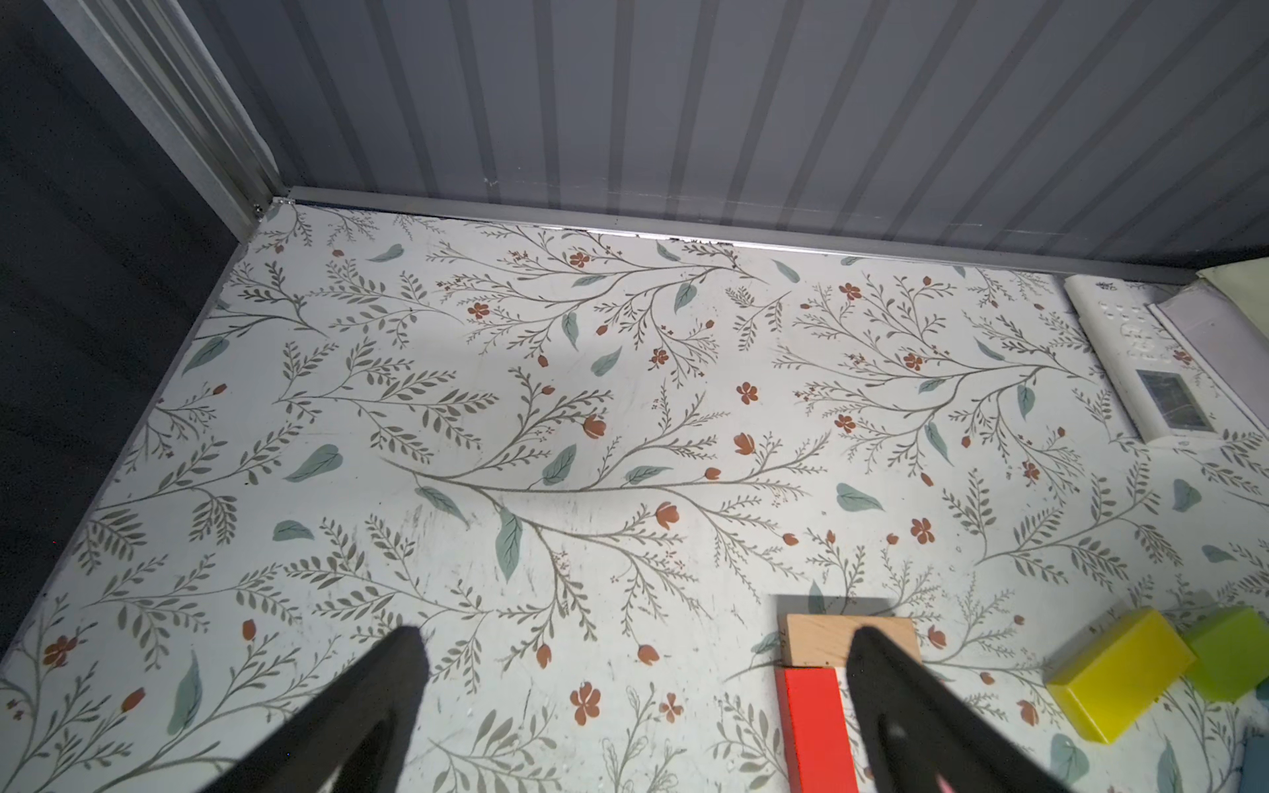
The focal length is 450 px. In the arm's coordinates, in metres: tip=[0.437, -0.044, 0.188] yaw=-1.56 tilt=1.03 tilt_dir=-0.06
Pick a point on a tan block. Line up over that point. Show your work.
Tan block: pixel (817, 637)
Spot straight below the gripper: (598, 671)
Error right in the picture ≈ 0.120 m
Error up in the picture ≈ 0.015 m
Picture right, in the arm's axes = (cos(yaw), sin(yaw)) = (cos(-1.56), sin(-1.56)) = (0.011, -1.000)
Picture up, in the arm's axes = (-sin(yaw), cos(yaw)) = (1.000, 0.011)
Move = error right · picture right + error up · picture up = 0.120 · (0.011, -1.000) + 0.015 · (1.000, 0.011) = (0.016, -0.120) m
New position = tip + move = (0.437, -0.044) + (0.016, -0.120) = (0.453, -0.164) m
Length of the move = √(0.016² + (-0.120)²) = 0.121 m
Lined up to begin with (within 0.02 m)? 0.121 ≥ 0.02, so no
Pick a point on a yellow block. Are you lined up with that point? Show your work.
Yellow block: pixel (1112, 681)
Spot straight below the gripper: (598, 671)
Error right in the picture ≈ 0.290 m
Error up in the picture ≈ -0.006 m
Picture right, in the arm's axes = (cos(yaw), sin(yaw)) = (cos(-1.56), sin(-1.56)) = (0.011, -1.000)
Picture up, in the arm's axes = (-sin(yaw), cos(yaw)) = (1.000, 0.011)
Move = error right · picture right + error up · picture up = 0.290 · (0.011, -1.000) + (-0.006) · (1.000, 0.011) = (-0.003, -0.290) m
New position = tip + move = (0.437, -0.044) + (-0.003, -0.290) = (0.434, -0.334) m
Length of the move = √((-0.003)² + (-0.290)²) = 0.290 m
Lined up (within 0.02 m)? 0.290 ≥ 0.02, so no
